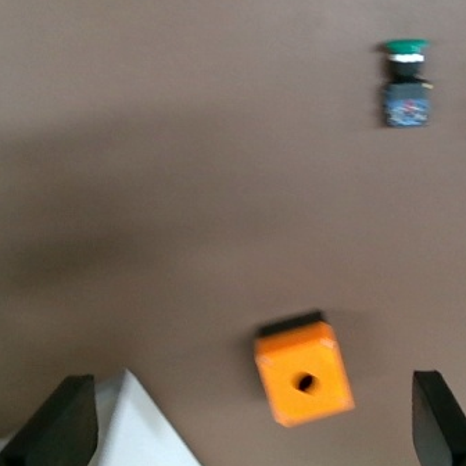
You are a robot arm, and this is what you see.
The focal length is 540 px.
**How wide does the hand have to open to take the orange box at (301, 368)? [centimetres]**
Around 7.6 cm.

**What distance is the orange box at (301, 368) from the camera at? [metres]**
Around 0.506 m.

